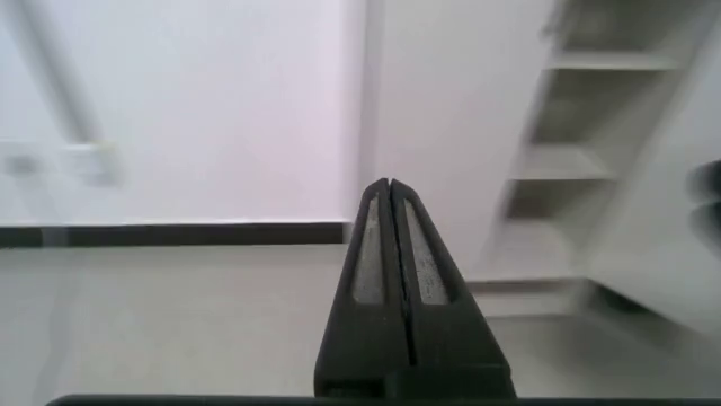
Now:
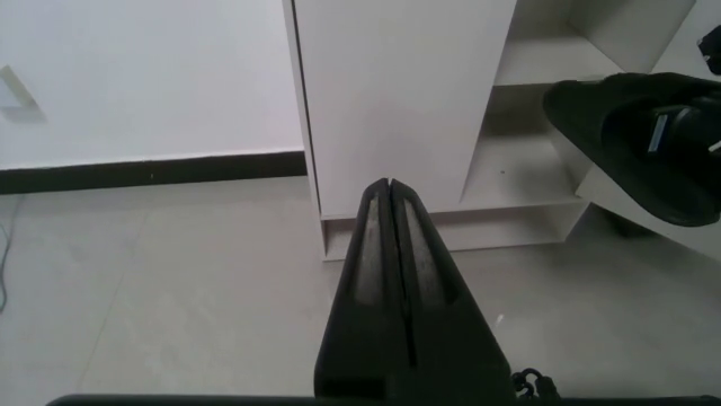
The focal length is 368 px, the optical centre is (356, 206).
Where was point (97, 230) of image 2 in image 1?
[152, 283]
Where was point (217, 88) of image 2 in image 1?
[276, 167]
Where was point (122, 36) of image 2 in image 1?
[207, 124]
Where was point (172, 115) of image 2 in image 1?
[234, 186]
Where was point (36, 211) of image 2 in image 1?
[97, 262]
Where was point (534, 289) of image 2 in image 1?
[544, 355]
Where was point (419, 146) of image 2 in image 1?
[453, 228]
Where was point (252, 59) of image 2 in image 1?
[310, 146]
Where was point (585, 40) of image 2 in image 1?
[579, 146]
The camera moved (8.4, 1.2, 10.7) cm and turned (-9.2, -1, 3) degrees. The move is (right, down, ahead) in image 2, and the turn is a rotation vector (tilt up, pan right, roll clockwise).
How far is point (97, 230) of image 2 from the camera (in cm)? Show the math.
Same point in image 1: (152, 283)
Lens distortion: small
With the camera's turn undone = (152, 283) rotated by (9.2, 1, -3) degrees = (167, 232)
Parallax in x = 167 - 97 = 70 px
Pixels from centre = 167 - 356 = -189 px
Depth = (focal length * move right - pixels from centre * move ahead) / parallax = (368 * 8.4 - (-189) * 10.7) / 70 = (3091.2 - (-2022.3)) / 70 = 5113.5 / 70 = 73.0 cm
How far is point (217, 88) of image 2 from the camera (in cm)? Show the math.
Same point in image 1: (276, 167)
Lens distortion: small
With the camera's turn undone = (276, 167) rotated by (9.2, 1, -3) degrees = (277, 110)
Parallax in x = 277 - 217 = 60 px
Pixels from centre = 277 - 356 = -79 px
Depth = (focal length * move right - pixels from centre * move ahead) / parallax = (368 * 8.4 - (-79) * 10.7) / 60 = (3091.2 - (-845.3)) / 60 = 3936.5 / 60 = 65.6 cm
